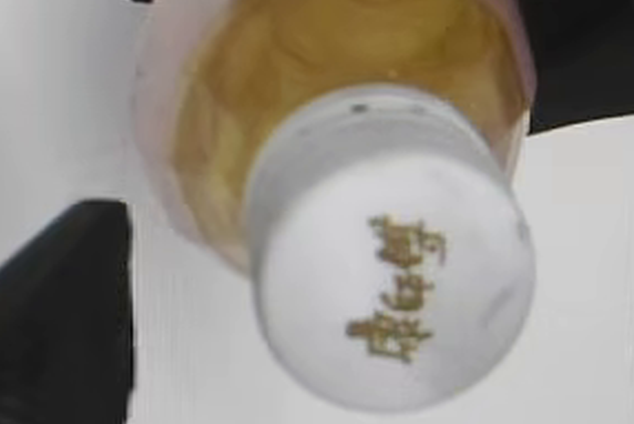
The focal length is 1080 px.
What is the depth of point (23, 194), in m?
0.331
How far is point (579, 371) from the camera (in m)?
0.492
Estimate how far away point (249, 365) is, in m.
0.391
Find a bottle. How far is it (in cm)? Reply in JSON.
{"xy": [333, 92], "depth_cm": 13.7}
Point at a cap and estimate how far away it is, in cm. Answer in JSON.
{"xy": [382, 220], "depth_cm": 11.5}
